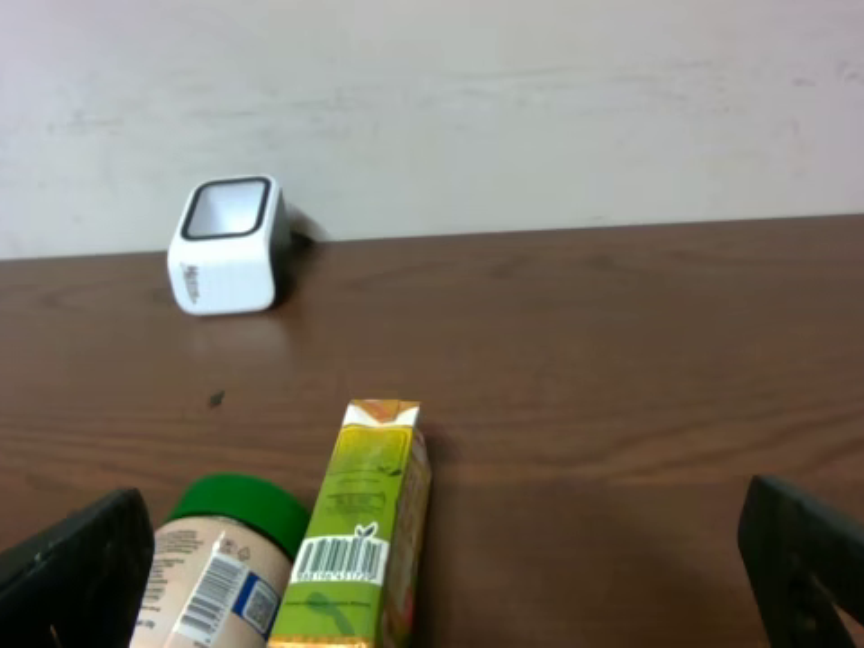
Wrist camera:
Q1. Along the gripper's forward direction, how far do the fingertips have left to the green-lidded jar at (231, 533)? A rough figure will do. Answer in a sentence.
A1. Along the gripper's pointing direction, the green-lidded jar at (231, 533) lies ahead of the fingertips by 10 cm.

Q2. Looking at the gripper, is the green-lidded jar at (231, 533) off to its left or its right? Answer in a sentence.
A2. In the photo, the green-lidded jar at (231, 533) is found to the left of the gripper.

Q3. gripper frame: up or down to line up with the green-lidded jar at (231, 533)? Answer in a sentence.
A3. In the gripper frame, pointing straight at the green-lidded jar at (231, 533) requires the gripper to move down.

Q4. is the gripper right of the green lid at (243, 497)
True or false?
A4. True.

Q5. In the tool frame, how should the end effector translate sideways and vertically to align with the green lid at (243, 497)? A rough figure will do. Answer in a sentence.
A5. The sideways and vertical offset from the gripper's axis to the green lid at (243, 497) is 8 cm to the left and 9 cm down.

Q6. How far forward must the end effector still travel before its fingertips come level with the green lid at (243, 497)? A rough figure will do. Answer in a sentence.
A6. Along the tool axis, the green lid at (243, 497) sits beyond the tool tip by 11 cm.

